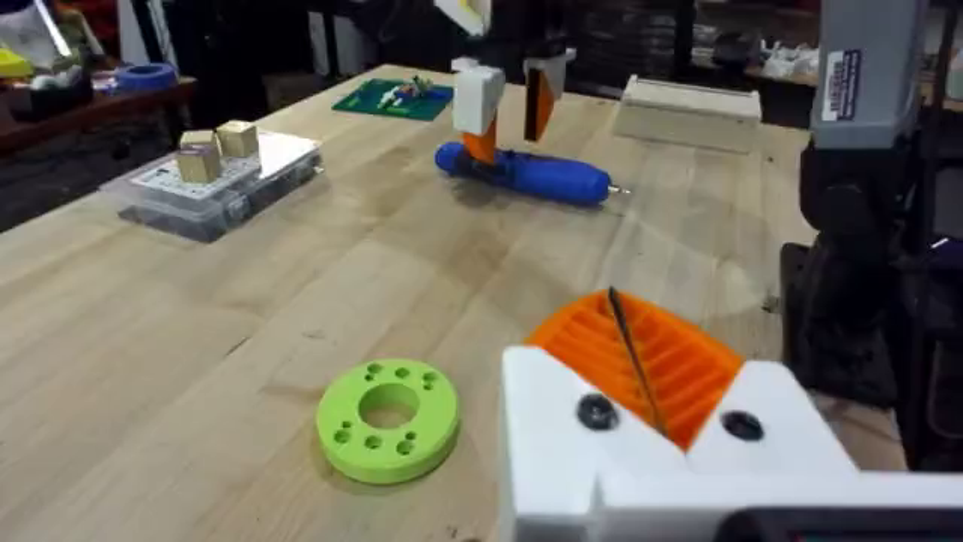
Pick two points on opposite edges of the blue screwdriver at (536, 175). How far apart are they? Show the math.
Actual size: about 23.3 cm
Edge pixels: (435, 157), (628, 192)
Size in the image = sqrt((628 - 435)^2 + (192 - 157)^2) = 196 px
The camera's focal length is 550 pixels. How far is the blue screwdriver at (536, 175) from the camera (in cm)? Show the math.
Distance = focal length * actual size / size in the image = 550 * 23.3 / 196 = 65.4 cm
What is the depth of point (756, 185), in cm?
67.5
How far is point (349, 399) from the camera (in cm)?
34.9
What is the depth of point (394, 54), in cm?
174.9
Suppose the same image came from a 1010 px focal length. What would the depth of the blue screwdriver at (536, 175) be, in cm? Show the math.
Distance = focal length * actual size / size in the image = 1010 * 23.3 / 196 = 120.1 cm
